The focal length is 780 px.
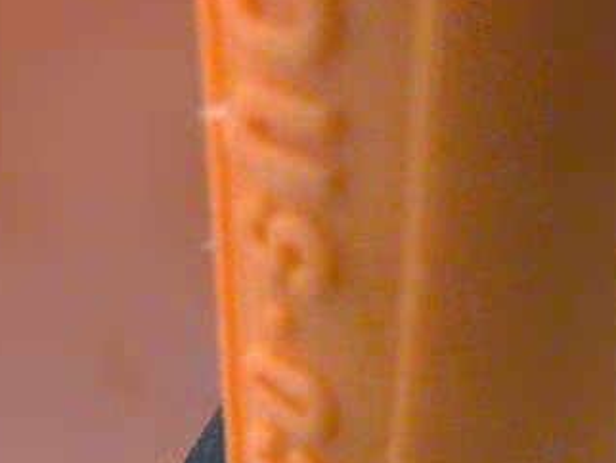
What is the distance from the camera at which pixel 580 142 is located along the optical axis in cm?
4.6

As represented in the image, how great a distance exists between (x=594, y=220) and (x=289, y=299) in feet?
0.072

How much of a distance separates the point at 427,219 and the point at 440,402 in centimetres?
1.4

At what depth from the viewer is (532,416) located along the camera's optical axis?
0.053m

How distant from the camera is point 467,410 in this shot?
0.176 ft

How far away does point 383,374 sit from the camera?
5.5cm

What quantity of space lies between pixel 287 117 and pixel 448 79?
0.037 ft

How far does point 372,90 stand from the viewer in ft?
0.161

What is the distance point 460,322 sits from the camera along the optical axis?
0.052m

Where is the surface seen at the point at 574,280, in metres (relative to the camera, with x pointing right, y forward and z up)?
(0.017, 0.049, -0.003)

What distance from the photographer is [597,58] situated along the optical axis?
0.044 metres

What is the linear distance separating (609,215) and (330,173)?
0.018m

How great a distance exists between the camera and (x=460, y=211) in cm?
4.9

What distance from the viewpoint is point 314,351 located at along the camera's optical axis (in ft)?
0.189

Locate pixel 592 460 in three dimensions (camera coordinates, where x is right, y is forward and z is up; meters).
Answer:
(0.020, 0.054, -0.016)

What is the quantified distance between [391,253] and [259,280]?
0.038 feet

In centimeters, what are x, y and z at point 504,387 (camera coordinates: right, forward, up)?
(1.3, 5.2, -1.1)
